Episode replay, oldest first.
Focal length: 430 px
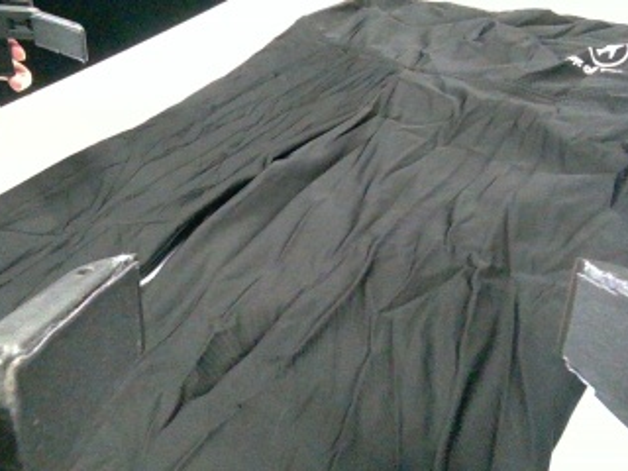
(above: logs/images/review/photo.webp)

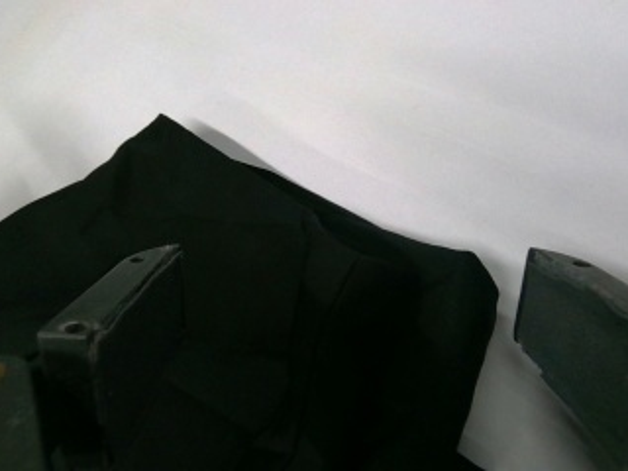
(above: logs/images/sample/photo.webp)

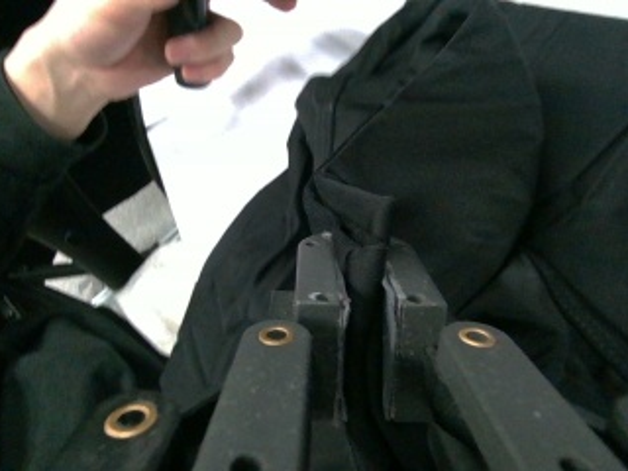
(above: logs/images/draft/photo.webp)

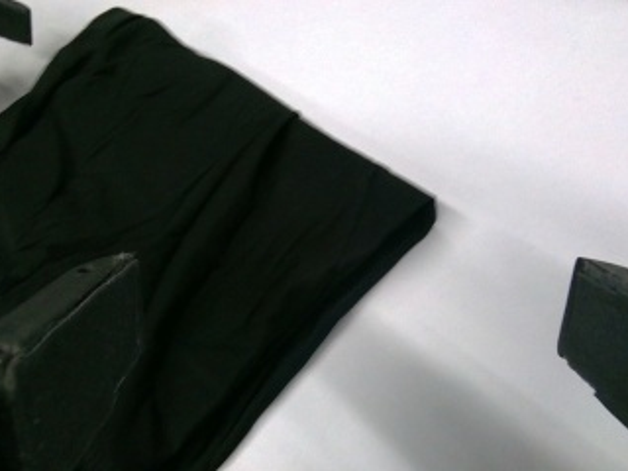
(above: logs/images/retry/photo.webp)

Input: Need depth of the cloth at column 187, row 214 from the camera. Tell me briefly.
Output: Around 0.177 m.
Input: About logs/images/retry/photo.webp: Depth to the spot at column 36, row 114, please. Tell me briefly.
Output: Close to 0.234 m.
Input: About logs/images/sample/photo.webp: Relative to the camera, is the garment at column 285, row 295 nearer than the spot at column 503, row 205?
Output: Nope.
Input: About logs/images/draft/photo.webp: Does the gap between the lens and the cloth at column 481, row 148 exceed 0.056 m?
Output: Yep.
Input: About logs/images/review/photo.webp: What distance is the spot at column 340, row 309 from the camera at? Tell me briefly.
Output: Depth: 0.184 m.
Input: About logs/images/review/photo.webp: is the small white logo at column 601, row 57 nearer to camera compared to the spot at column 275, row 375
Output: Nope.
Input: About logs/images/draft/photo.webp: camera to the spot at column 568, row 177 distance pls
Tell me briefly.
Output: Looks like 0.152 m.
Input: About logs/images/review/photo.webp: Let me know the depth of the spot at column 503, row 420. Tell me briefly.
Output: Approximately 0.139 m.
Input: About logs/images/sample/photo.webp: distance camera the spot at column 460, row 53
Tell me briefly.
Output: It's 0.148 m away.
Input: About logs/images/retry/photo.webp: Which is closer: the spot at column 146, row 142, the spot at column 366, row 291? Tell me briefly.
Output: The spot at column 366, row 291, I think.
